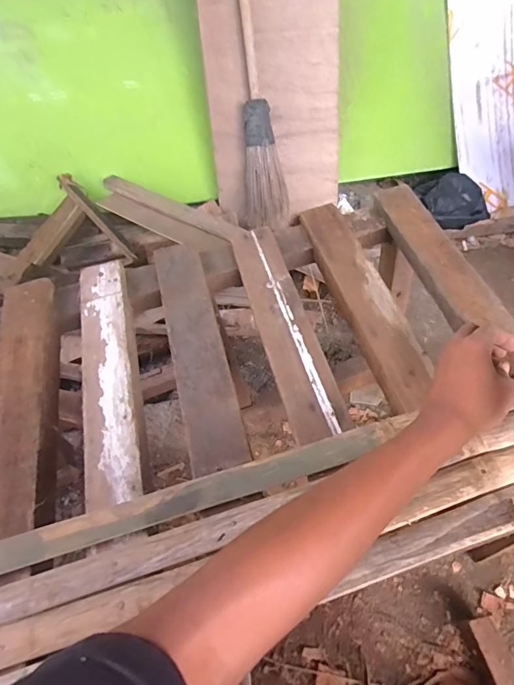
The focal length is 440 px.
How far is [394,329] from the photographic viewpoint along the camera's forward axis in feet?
1.61

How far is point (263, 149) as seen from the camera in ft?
3.54

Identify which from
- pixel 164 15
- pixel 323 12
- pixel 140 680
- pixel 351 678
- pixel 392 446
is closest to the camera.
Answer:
pixel 140 680

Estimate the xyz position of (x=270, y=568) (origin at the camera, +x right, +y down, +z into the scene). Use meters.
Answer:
(0.010, 0.141, 0.277)

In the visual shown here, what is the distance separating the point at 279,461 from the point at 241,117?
0.97m

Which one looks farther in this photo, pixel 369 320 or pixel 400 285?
pixel 400 285

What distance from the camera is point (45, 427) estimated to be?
0.50 meters

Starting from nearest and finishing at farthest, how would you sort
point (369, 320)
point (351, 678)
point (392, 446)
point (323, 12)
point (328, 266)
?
point (392, 446)
point (369, 320)
point (328, 266)
point (351, 678)
point (323, 12)

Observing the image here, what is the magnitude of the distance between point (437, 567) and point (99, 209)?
113.5 cm

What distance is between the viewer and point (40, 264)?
3.645 feet

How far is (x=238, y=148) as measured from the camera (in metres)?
1.14

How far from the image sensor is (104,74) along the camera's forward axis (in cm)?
119.0

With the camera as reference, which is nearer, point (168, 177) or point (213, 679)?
point (213, 679)

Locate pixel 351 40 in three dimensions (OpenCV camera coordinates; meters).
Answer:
(0.243, -0.769, 1.097)

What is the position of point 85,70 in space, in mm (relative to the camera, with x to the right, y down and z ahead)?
(-448, -721, 1196)

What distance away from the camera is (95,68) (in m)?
1.19

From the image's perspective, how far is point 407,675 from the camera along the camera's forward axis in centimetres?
65.4

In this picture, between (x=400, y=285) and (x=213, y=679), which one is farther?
(x=400, y=285)

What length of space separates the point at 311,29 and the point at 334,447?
3.415ft

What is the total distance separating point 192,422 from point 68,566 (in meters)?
0.16

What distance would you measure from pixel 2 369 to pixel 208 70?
87.3 cm

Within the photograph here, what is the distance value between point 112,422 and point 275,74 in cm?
95.8

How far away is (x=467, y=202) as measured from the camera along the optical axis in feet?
3.79
